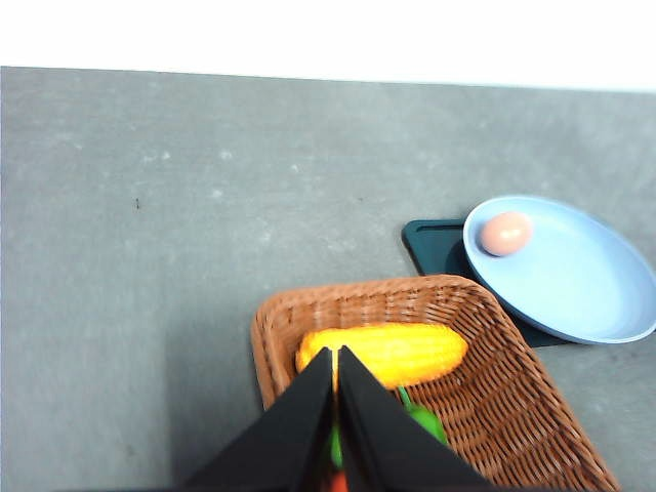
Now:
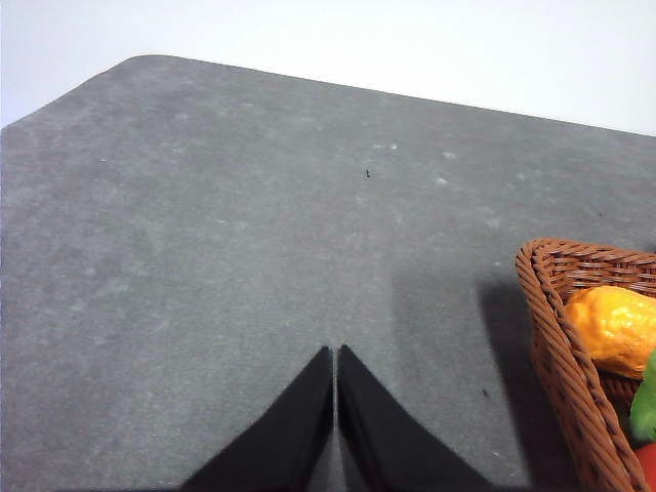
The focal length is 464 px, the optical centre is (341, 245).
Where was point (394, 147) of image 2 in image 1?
[166, 155]
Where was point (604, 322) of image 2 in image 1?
hidden
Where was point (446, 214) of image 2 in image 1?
[220, 239]
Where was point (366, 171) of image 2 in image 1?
[136, 201]
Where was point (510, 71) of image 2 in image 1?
[280, 38]
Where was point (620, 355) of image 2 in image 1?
hidden
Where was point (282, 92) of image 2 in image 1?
[29, 98]
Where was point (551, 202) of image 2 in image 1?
[320, 195]
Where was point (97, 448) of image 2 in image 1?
out of view
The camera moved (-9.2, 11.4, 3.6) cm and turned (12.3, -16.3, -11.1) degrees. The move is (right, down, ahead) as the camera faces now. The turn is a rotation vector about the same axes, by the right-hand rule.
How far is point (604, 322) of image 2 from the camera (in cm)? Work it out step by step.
In image 1: hidden, so can't triangulate
Estimated depth ≈ 25.3 cm
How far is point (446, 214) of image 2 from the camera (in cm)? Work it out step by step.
In image 1: (220, 239)
Lens distortion: small
Without the rotation = (220, 239) rotated by (-12.3, 16.3, 11.1) degrees = (347, 328)
Parallax in y = 328 − 214 = 114 px
Pixels from centre = 328 − 245 = 83 px
Depth = (focal length × move down − pixels from centre × move ahead) / parallax = (464 × 11.4 − 83 × 3.6) / 114 = (5289.6 − 298.8) / 114 = 4990.8 / 114 = 43.8 cm
